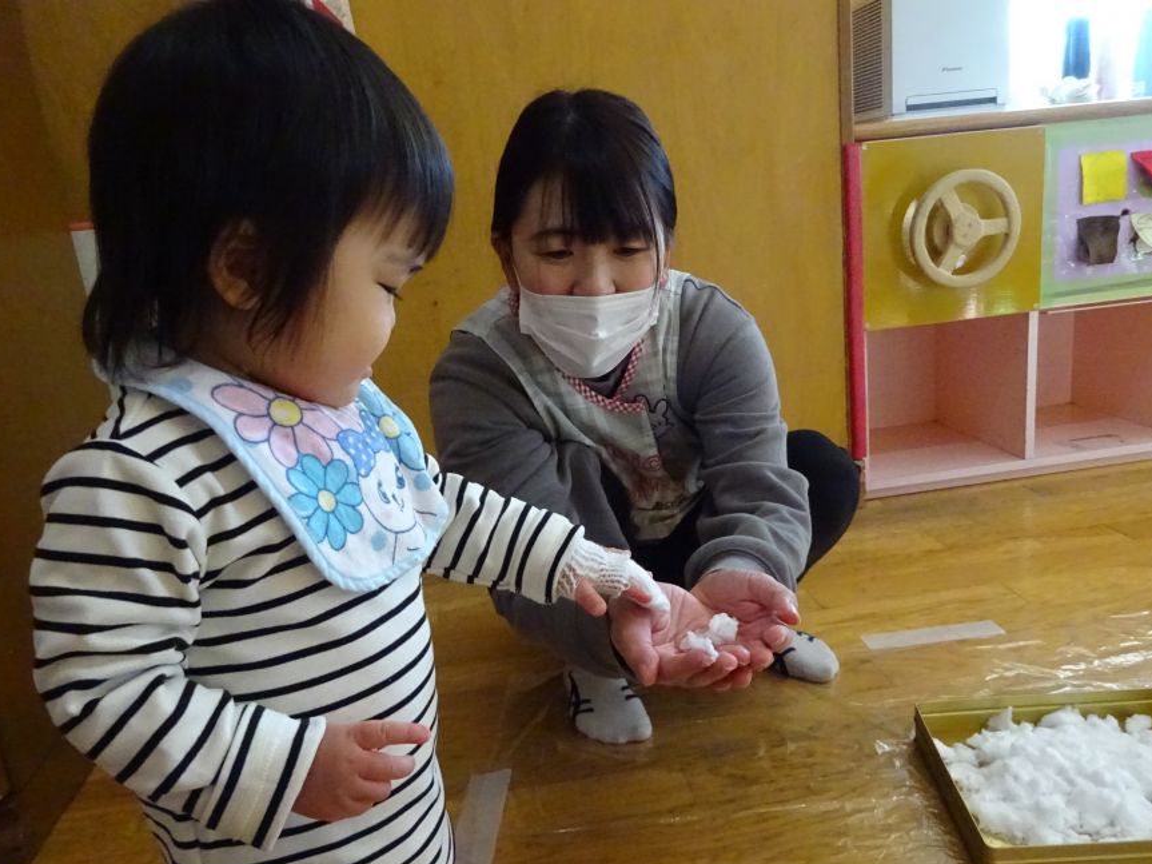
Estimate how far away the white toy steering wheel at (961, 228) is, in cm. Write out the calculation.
Endpoints: (901, 228), (1021, 228)
True size ≈ 20.0 cm
Apparent size = 1021 − 901 = 120 px
Focal length ≈ 930 px
Distance from the camera = focal length × true size / apparent size = 930 × 20.0 / 120 = 155.0 cm
